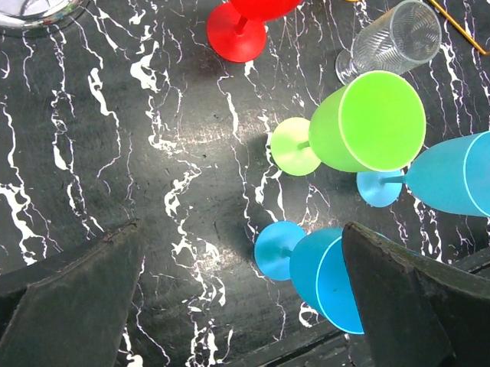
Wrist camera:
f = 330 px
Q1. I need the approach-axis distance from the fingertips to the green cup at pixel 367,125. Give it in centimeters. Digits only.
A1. 16.7

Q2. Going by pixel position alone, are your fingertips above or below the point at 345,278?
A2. above

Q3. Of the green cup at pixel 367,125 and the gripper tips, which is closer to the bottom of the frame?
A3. the gripper tips

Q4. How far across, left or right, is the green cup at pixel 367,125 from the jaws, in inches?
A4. 4.6 to the right

